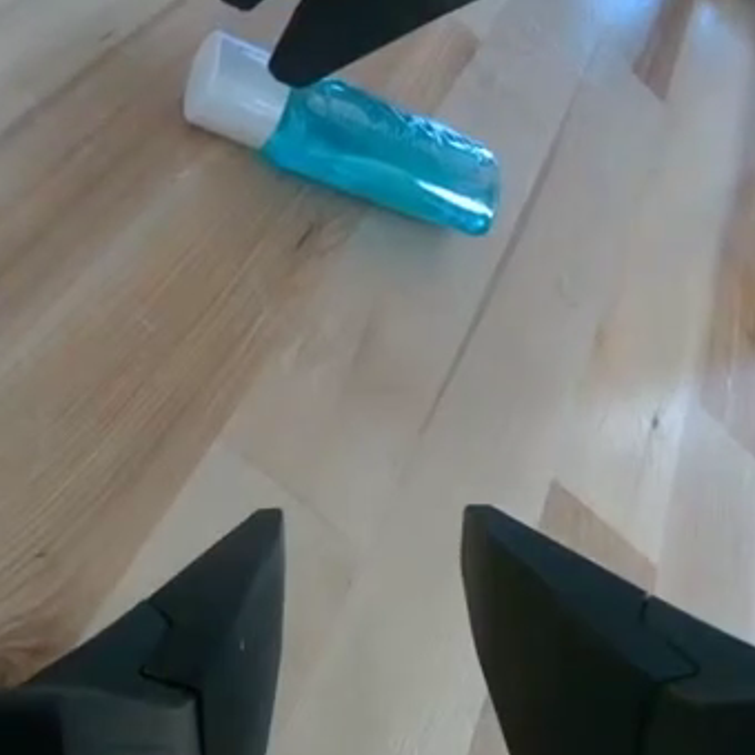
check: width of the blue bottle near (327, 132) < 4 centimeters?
yes
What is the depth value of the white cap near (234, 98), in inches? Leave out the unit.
6.8
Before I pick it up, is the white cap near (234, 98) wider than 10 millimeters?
yes
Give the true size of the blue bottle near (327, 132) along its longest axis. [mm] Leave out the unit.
89
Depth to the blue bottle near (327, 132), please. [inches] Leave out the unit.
7.1
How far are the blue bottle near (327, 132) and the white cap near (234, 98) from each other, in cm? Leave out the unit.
2.5
